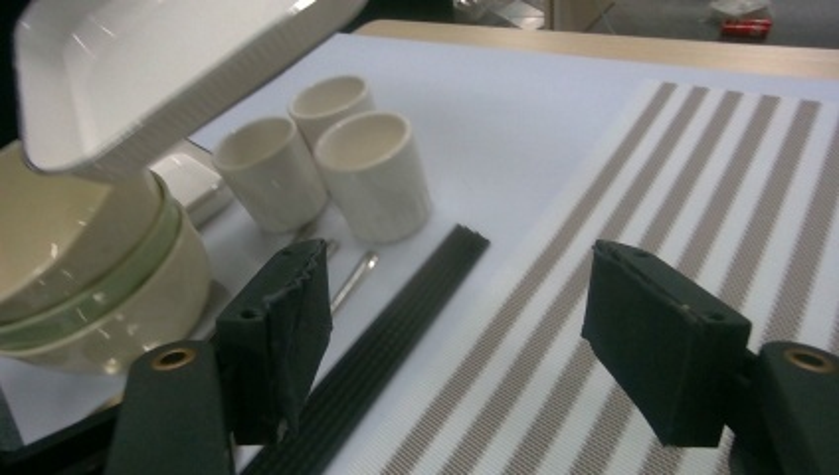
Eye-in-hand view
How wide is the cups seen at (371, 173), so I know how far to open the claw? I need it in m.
About 0.06 m across.

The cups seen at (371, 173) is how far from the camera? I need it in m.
About 0.25 m.

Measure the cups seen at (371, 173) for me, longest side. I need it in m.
Estimated 0.09 m.

